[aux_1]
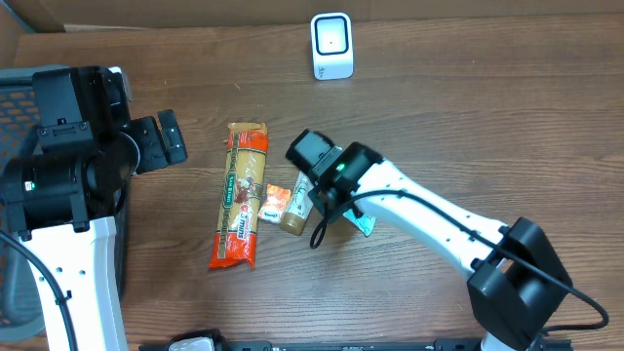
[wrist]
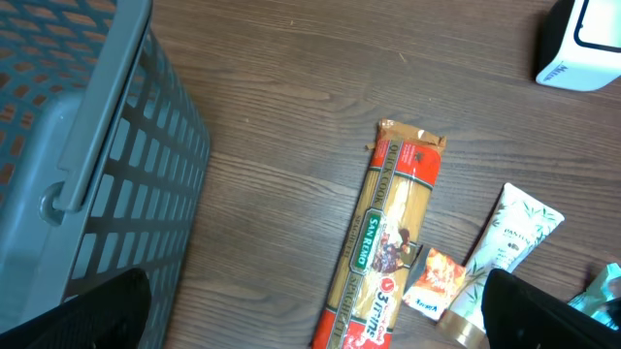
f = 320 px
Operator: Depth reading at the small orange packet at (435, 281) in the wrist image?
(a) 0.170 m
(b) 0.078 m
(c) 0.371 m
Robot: (c) 0.371 m
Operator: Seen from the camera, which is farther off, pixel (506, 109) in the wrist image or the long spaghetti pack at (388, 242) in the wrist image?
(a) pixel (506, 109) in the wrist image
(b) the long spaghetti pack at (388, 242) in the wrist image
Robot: (a) pixel (506, 109) in the wrist image
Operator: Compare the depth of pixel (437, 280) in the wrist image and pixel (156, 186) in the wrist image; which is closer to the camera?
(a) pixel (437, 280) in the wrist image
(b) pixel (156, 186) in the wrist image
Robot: (b) pixel (156, 186) in the wrist image
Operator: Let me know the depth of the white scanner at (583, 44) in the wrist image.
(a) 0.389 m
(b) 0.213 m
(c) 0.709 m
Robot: (a) 0.389 m
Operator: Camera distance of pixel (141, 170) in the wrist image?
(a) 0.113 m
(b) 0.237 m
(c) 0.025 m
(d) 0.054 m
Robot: (b) 0.237 m
